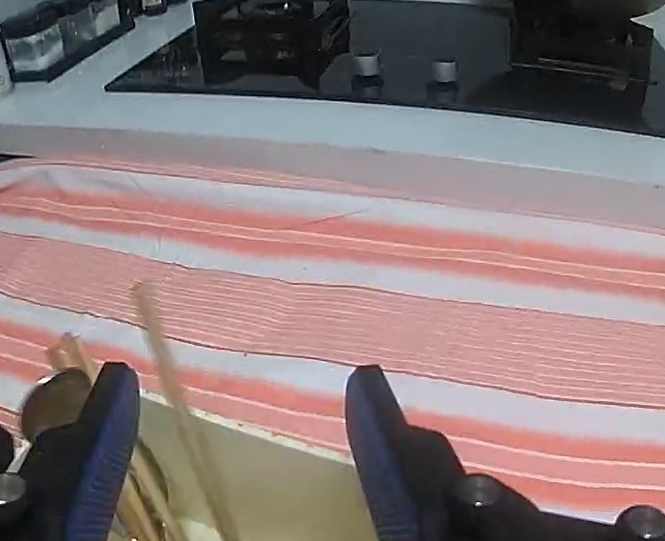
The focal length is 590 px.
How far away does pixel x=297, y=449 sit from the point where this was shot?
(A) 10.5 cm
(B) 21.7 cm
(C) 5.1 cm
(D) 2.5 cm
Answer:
(B)
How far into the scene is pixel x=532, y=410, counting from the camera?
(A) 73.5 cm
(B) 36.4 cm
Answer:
(B)
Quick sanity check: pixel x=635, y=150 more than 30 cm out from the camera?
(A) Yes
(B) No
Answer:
(A)
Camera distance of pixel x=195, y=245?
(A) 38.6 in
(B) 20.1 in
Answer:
(B)
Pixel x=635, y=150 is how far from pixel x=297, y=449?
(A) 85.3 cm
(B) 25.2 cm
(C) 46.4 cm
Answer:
(C)
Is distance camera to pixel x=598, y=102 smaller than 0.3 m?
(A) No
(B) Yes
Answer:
(A)
